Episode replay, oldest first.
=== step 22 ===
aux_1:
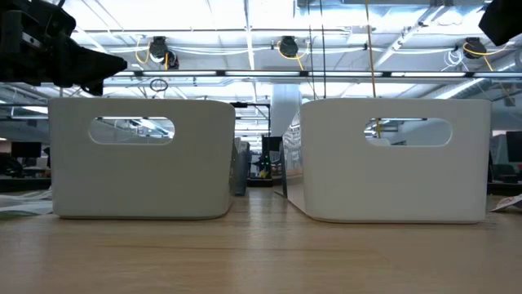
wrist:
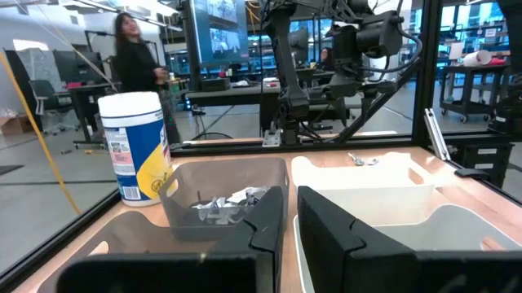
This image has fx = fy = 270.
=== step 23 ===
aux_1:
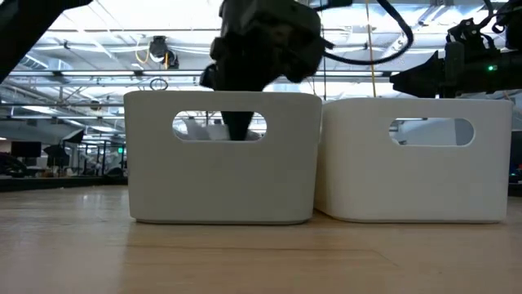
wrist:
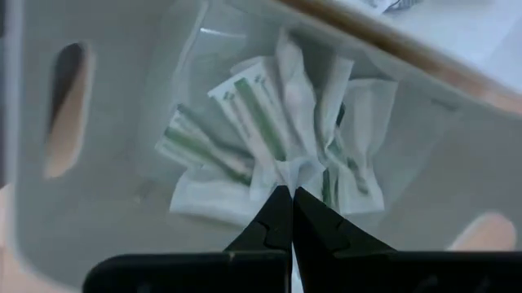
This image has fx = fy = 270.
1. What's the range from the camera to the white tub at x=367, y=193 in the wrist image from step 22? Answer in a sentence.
From the look of it, the white tub at x=367, y=193 in the wrist image from step 22 is 36.0 centimetres from the camera.
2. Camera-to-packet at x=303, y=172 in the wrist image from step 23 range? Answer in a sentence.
The photo places the packet at x=303, y=172 in the wrist image from step 23 at a depth of 14.7 centimetres.
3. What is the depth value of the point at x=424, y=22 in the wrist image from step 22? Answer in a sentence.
The distance between the lens and the point at x=424, y=22 in the wrist image from step 22 is 63.4 centimetres.
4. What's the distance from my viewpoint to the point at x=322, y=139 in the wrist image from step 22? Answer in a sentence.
The point at x=322, y=139 in the wrist image from step 22 sits 78.6 centimetres from the camera.
